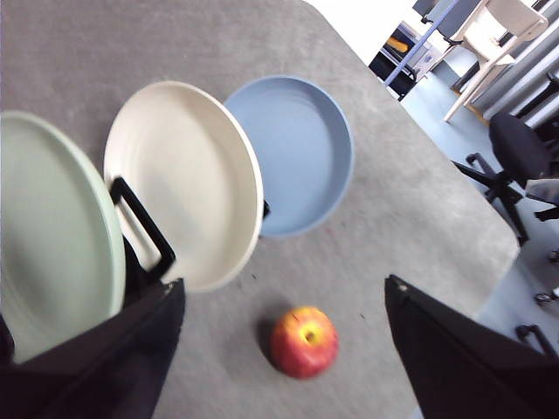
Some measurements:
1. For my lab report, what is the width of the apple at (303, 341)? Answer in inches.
Around 3.0 in, I'd say.
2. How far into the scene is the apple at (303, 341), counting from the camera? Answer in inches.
Around 16.6 in.
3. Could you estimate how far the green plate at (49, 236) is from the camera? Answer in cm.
33.0 cm or so.
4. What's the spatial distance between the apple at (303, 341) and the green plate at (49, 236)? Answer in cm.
About 26.1 cm, straight-line.
